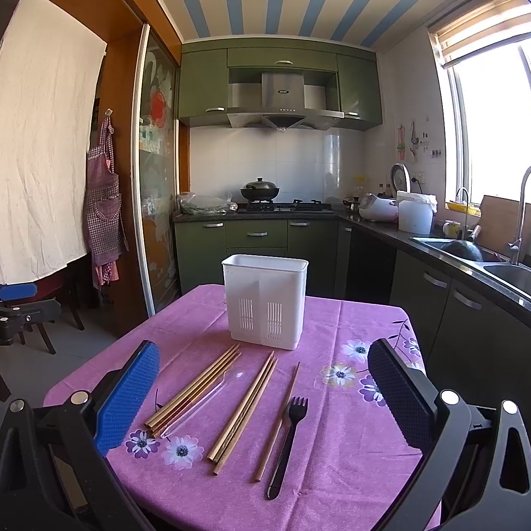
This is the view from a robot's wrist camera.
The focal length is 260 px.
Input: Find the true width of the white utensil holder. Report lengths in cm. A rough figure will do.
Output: 14 cm
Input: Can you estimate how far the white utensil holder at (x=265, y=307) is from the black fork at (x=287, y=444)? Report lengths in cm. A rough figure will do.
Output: 23 cm
